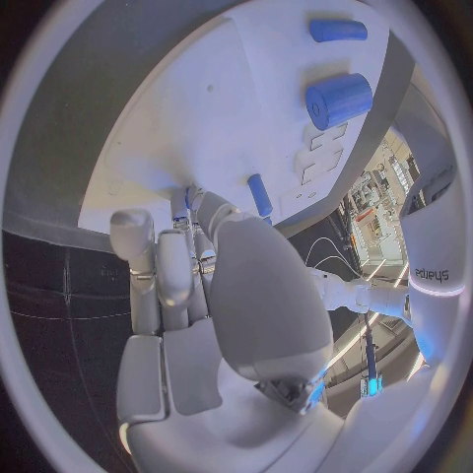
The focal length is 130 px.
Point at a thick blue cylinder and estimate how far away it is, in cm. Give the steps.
Pixel: (263, 204)
Edges: (253, 176), (267, 215)
Span in the image = √((267 - 253)² + (215 - 176)²) = 41 px
True span ≈ 4.2 cm
Distance from the camera = focal length × true span / span in the image = 130 × 4.2 / 41 = 13.3 cm
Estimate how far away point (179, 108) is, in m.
0.071
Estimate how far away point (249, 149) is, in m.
0.125
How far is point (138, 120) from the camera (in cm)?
6.4
